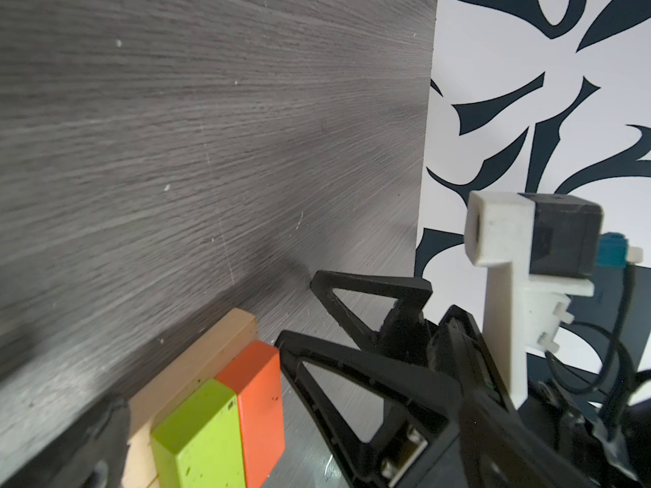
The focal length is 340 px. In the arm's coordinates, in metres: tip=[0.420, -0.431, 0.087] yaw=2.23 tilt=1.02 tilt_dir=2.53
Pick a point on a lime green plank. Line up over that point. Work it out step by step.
Lime green plank: at (199, 455)
Spot straight below the gripper: (141, 343)
Offset right in the image ≈ 0.000 m
Offset up in the image ≈ -0.032 m
Image right, in the arm's axes = (cos(yaw), sin(yaw)) = (cos(2.23), sin(2.23)) = (-0.612, 0.790)
Image up, in the arm's axes = (-sin(yaw), cos(yaw)) = (-0.790, -0.612)
Move = offset right × image right + offset up × image up = 0.000 × (-0.612, 0.790) + (-0.032) × (-0.790, -0.612) = (0.025, 0.020) m
Goal = tip + move = (0.420, -0.431) + (0.025, 0.020) = (0.445, -0.411) m
Length of the move = √(0.025² + 0.020²) = 0.032 m
Already lined up (within 0.02 m)? 0.032 ≥ 0.02, so no
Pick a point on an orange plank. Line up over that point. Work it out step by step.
Orange plank: at (257, 403)
Spot straight below the gripper: (141, 343)
Offset right in the image ≈ 0.034 m
Offset up in the image ≈ -0.035 m
Image right, in the arm's axes = (cos(yaw), sin(yaw)) = (cos(2.23), sin(2.23)) = (-0.612, 0.790)
Image up, in the arm's axes = (-sin(yaw), cos(yaw)) = (-0.790, -0.612)
Move = offset right × image right + offset up × image up = 0.034 × (-0.612, 0.790) + (-0.035) × (-0.790, -0.612) = (0.007, 0.048) m
Goal = tip + move = (0.420, -0.431) + (0.007, 0.048) = (0.427, -0.383) m
Length of the move = √(0.007² + 0.048²) = 0.049 m
Already lined up (within 0.02 m)? 0.049 ≥ 0.02, so no
